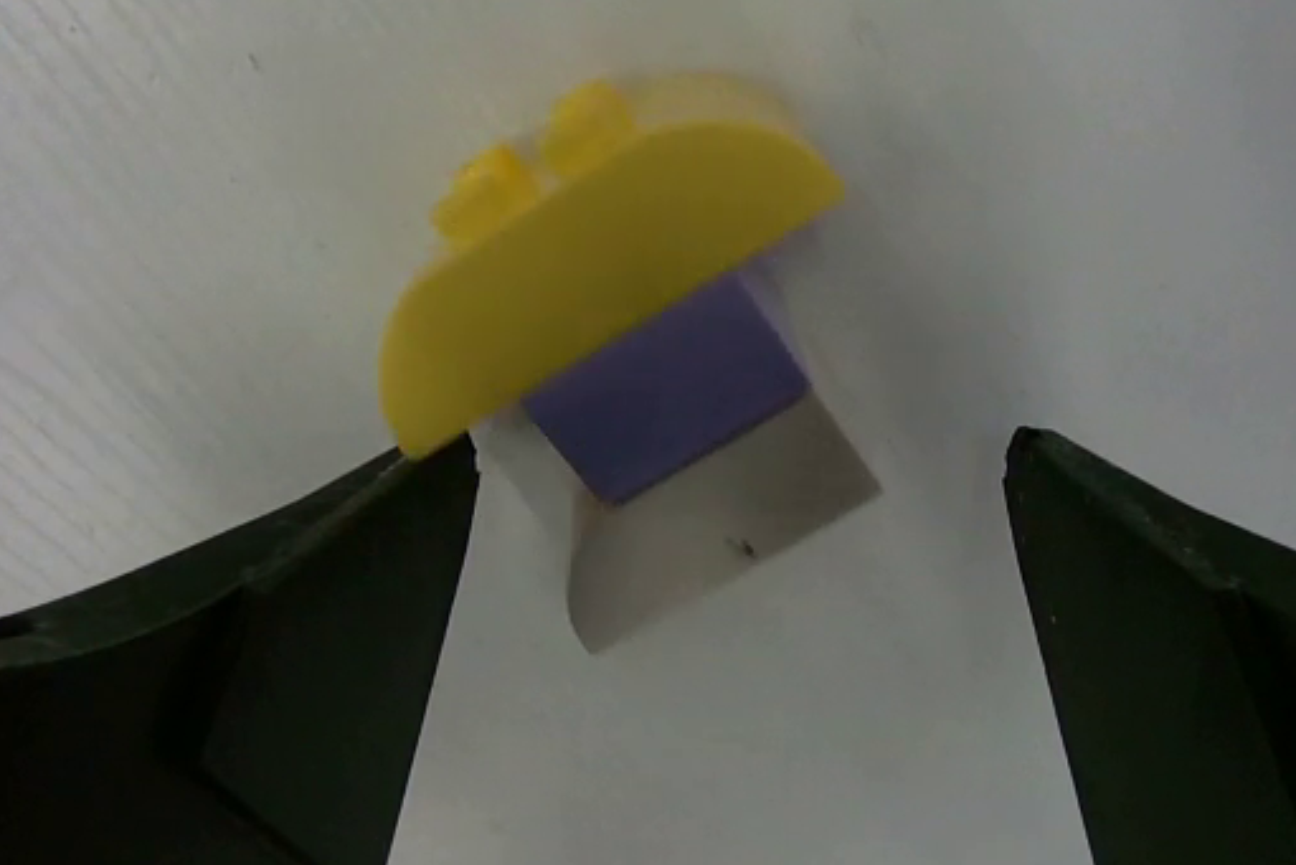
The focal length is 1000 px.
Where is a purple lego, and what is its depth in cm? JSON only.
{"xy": [696, 376], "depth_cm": 12.5}
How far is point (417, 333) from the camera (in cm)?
11.9
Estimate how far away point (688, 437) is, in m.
0.128
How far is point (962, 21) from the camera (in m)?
0.141
